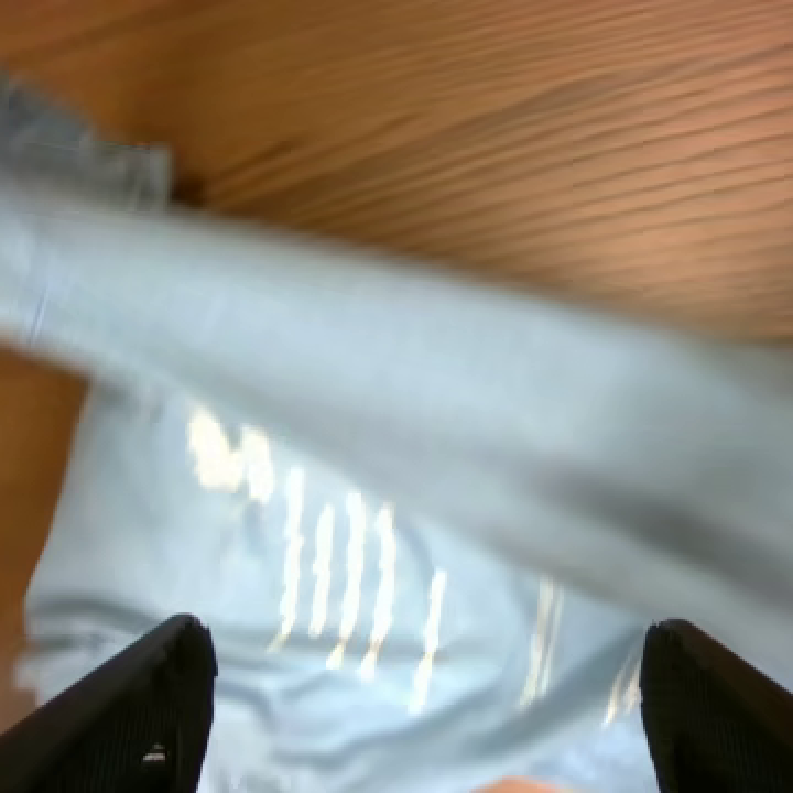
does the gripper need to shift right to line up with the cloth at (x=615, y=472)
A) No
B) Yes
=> B) Yes
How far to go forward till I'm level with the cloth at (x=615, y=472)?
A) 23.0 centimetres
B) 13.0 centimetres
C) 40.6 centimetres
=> A) 23.0 centimetres
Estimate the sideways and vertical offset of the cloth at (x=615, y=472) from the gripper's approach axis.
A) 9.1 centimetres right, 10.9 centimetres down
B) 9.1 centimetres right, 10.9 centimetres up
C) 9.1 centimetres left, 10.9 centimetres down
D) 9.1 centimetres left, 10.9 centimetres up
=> A) 9.1 centimetres right, 10.9 centimetres down
